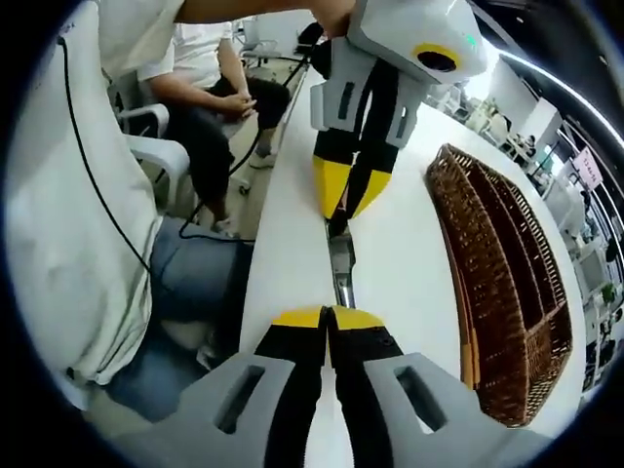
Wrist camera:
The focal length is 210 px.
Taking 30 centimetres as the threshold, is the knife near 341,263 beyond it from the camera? no
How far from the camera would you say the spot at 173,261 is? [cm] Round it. 27 centimetres
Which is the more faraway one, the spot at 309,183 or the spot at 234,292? the spot at 234,292
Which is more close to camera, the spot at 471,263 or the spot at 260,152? the spot at 471,263
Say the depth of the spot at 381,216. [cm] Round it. 19 centimetres
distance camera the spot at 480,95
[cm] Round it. 263 centimetres
